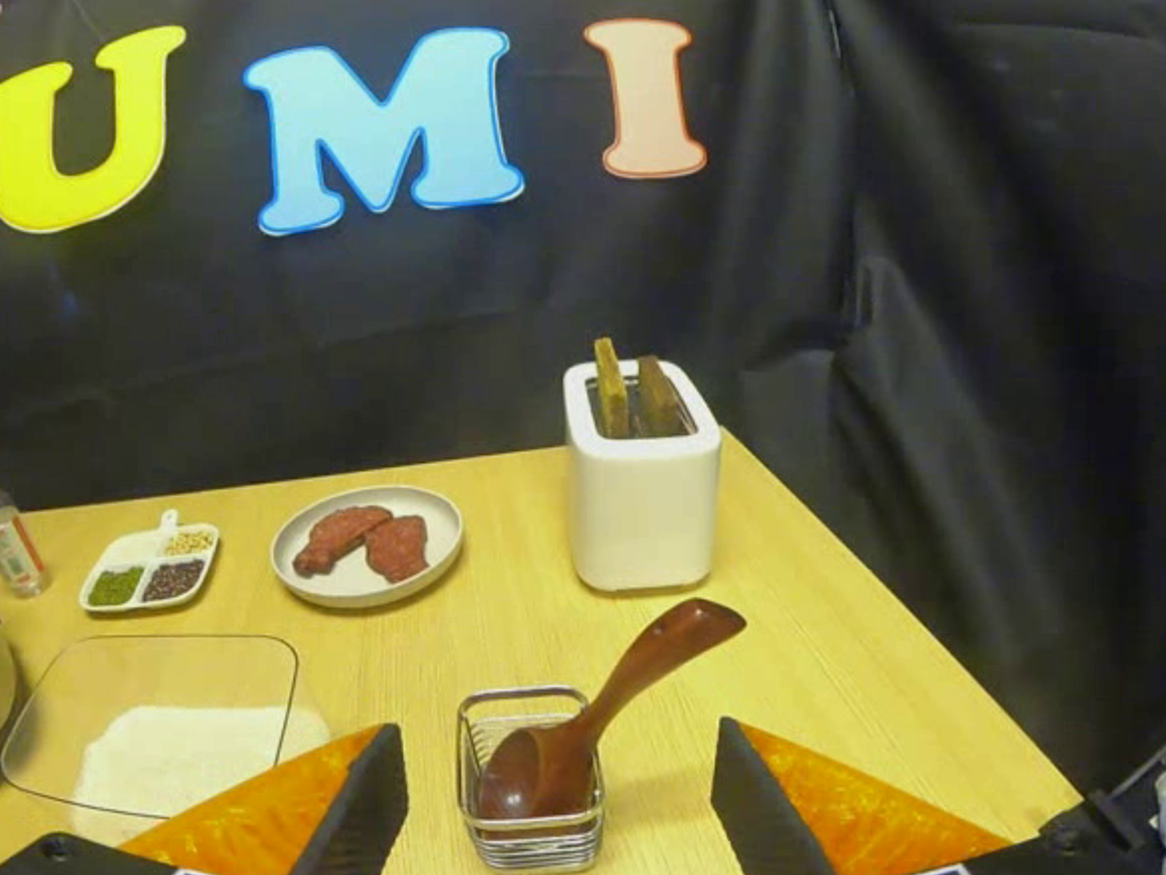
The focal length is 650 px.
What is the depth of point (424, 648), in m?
0.523
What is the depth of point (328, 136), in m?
0.714
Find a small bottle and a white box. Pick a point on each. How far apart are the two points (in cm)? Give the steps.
Small bottle: at (16, 560), depth ≈ 53.6 cm
White box: at (645, 480), depth ≈ 51.6 cm
Offset across the image ≈ 69.8 cm
Depth offset = 53.6 − 51.6 = 2.0 cm
Total distance = √(offset across the image² + depth offset²) = √(69.8² + 2.0²) = 69.8 cm
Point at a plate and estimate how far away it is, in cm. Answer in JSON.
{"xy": [354, 584], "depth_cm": 60.1}
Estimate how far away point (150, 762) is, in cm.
35.8
